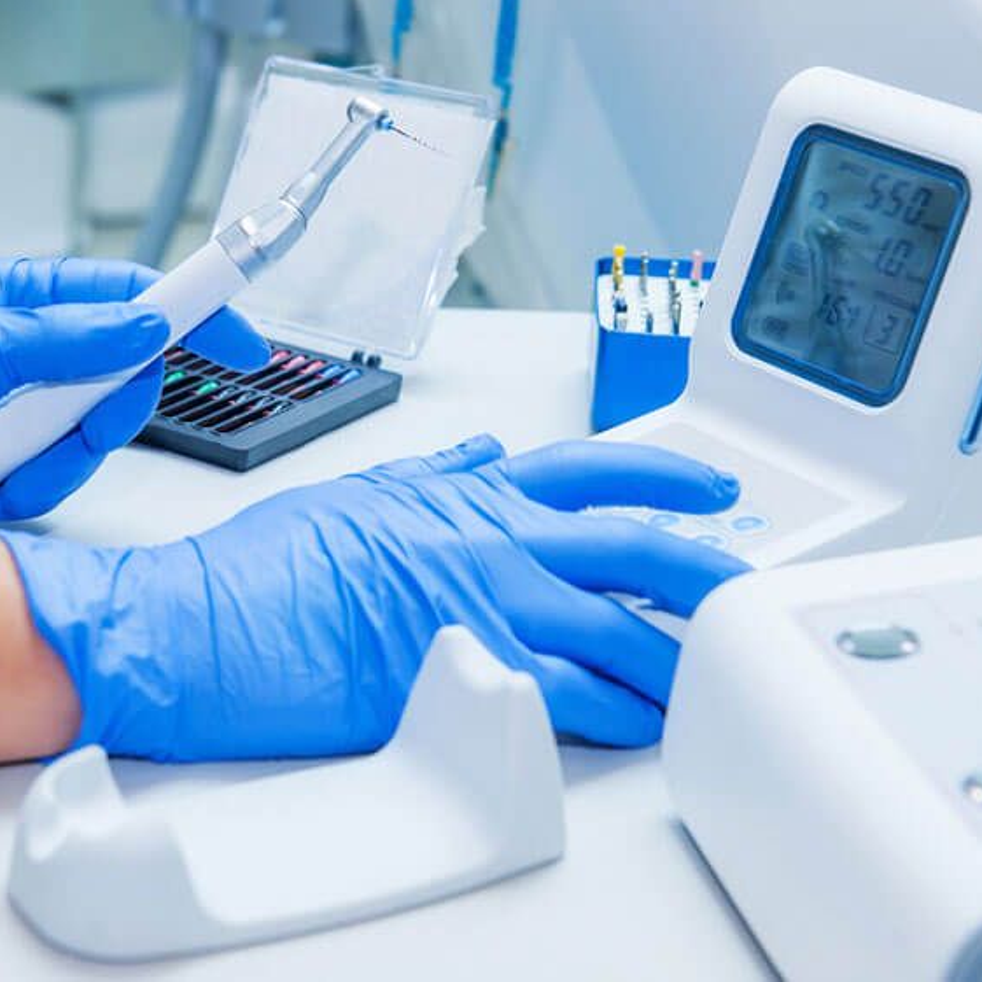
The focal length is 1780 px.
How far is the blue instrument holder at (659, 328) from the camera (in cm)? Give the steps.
Opposite edges: (620, 247), (607, 430)
Actual size ≈ 9.3 cm
Apparent size = sqrt((620 - 607)^2 + (430 - 247)^2) = 183 px
Distance = focal length * actual size / apparent size = 1780 * 9.3 / 183 = 90.5 cm
